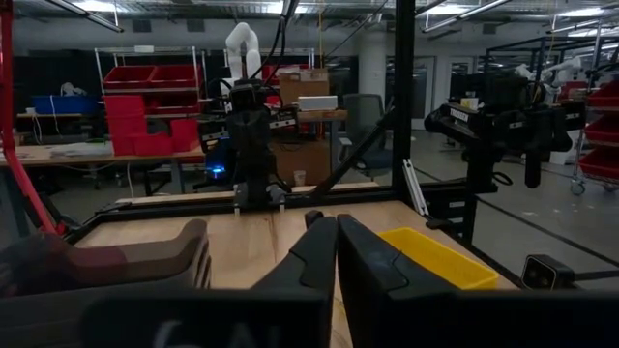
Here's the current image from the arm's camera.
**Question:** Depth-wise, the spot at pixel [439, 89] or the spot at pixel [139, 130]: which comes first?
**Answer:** The spot at pixel [139, 130]

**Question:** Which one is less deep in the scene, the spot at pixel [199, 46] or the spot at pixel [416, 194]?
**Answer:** The spot at pixel [416, 194]

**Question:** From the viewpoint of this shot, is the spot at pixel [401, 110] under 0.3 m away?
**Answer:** Nope

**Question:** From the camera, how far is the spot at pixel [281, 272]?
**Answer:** 0.07 m

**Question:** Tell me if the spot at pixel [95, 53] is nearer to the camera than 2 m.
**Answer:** Nope

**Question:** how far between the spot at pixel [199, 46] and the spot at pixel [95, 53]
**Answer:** 1.31 m

